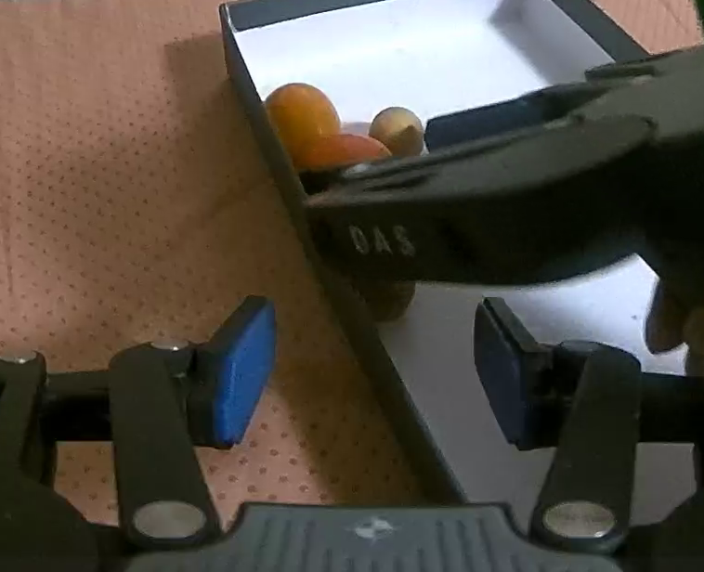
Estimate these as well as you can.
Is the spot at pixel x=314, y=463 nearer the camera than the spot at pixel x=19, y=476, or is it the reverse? spot at pixel x=19, y=476
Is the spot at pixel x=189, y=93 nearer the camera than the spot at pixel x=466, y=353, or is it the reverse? spot at pixel x=466, y=353
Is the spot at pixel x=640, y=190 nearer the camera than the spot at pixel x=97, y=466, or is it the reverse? spot at pixel x=640, y=190
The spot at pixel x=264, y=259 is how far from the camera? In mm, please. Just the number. 260
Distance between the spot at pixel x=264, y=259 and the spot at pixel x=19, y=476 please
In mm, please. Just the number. 193
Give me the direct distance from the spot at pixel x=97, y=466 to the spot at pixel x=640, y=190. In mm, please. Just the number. 177
